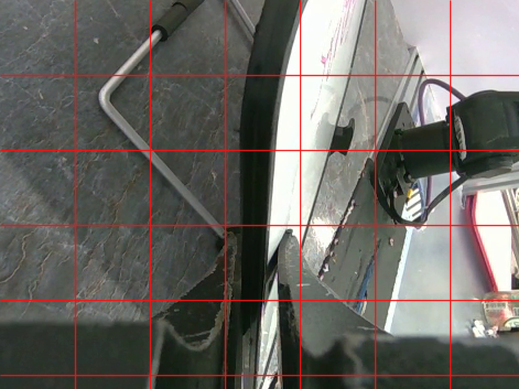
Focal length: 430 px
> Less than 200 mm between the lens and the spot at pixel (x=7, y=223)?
Yes
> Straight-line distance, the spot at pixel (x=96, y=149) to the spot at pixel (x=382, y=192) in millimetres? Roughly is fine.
336
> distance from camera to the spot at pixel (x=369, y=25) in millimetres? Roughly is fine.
566
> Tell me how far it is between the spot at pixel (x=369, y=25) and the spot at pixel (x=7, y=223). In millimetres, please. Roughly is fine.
527
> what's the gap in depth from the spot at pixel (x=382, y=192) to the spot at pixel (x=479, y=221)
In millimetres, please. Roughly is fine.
370
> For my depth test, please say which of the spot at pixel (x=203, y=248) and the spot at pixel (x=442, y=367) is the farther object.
spot at pixel (x=203, y=248)
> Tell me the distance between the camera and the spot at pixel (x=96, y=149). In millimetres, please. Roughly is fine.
198
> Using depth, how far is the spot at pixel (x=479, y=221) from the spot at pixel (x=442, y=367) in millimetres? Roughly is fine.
904
